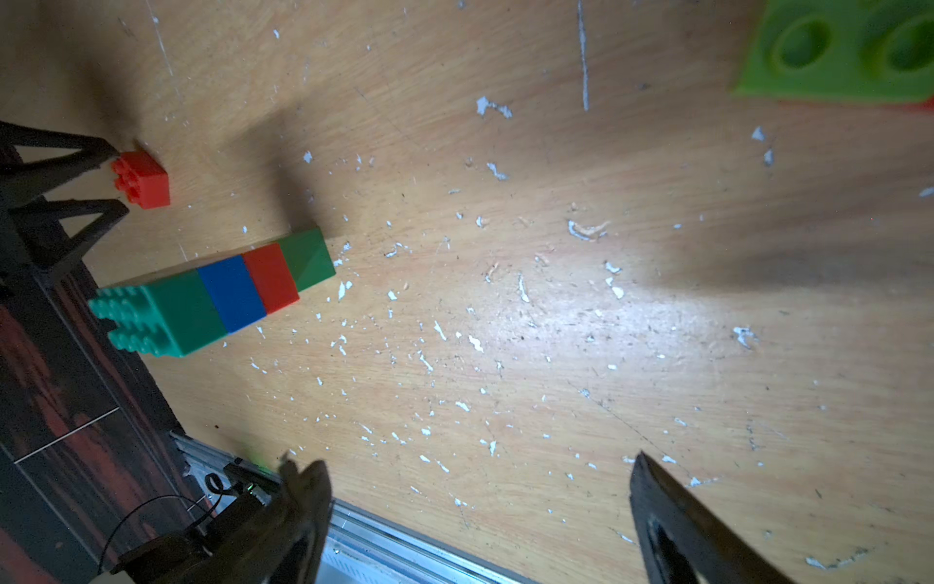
If this photo were converted to a disparity image with closer points shown lighter, which would be lighter, the lime brick near (832, 49) or the small square lime-green brick near (306, 254)?
the lime brick
Suppose the lime brick near (832, 49) stays put and the small square lime-green brick near (306, 254) gets nudged away from it. Seen from the camera, does the small square lime-green brick near (306, 254) slide right or left?
left
Trimming the image upward from its lower edge, which of the lime brick near (832, 49) or the small square lime-green brick near (306, 254) is the first to be trimmed off?
the small square lime-green brick
If the next step is backing off from the lime brick near (832, 49), which way, right or left in the camera image, should the gripper head?
left
With fake shallow focus locked on the nearest part of the scene, which of the lime brick near (832, 49) or the small square lime-green brick near (306, 254) would look crisper?
the lime brick
Going by the picture, should the small square lime-green brick near (306, 254) be shifted right or left to make it less off-centre?
right
